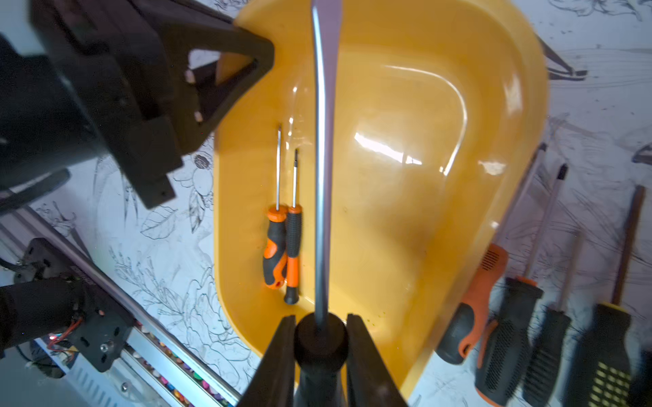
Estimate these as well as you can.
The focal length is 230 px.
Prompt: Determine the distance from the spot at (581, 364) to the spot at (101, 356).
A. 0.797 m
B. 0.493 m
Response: B

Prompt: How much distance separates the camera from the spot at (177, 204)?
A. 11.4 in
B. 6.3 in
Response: A

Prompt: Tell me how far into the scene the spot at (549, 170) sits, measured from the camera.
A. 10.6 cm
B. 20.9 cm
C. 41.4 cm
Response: B

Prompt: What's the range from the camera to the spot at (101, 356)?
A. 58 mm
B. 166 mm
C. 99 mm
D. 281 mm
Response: D

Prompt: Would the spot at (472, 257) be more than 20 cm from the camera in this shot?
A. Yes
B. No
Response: B

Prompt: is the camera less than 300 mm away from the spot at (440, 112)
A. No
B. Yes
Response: B

